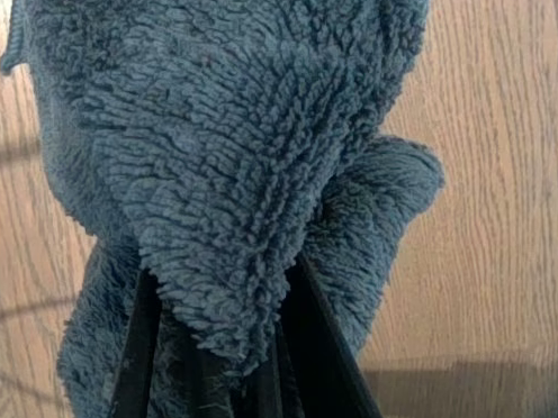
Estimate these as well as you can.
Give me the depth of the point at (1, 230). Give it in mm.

480 mm

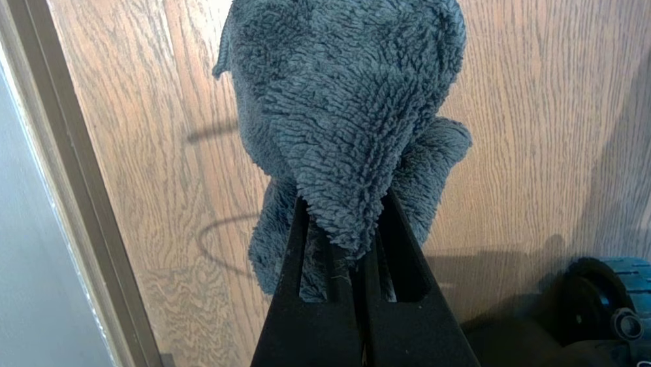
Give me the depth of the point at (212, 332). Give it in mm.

588 mm

